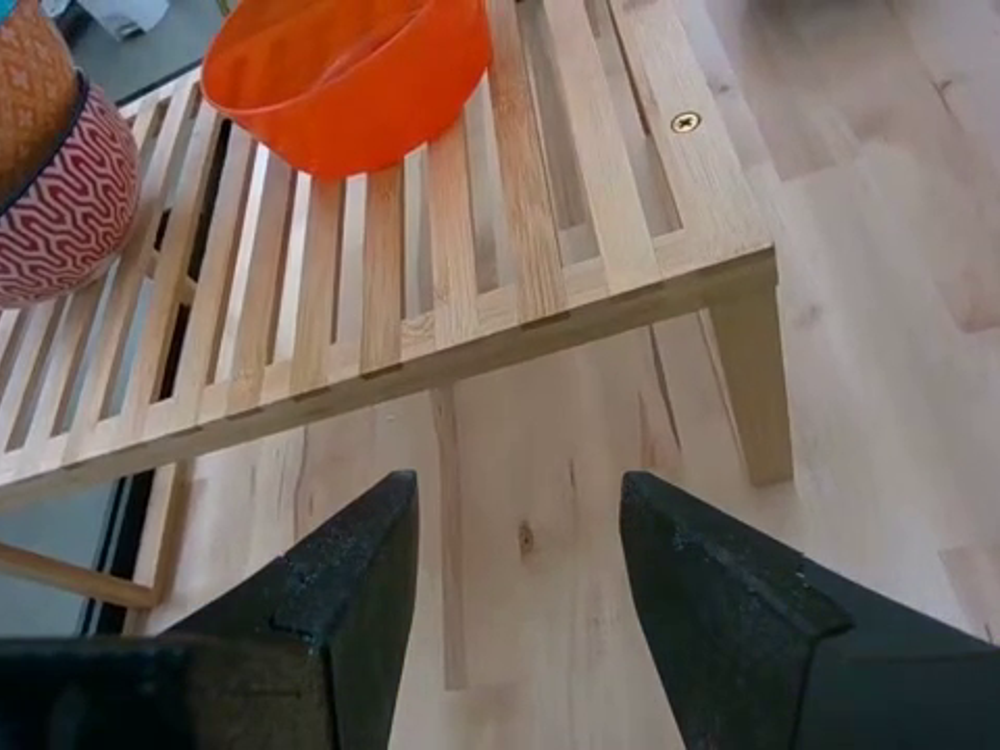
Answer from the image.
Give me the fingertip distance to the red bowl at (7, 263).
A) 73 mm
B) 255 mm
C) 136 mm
B
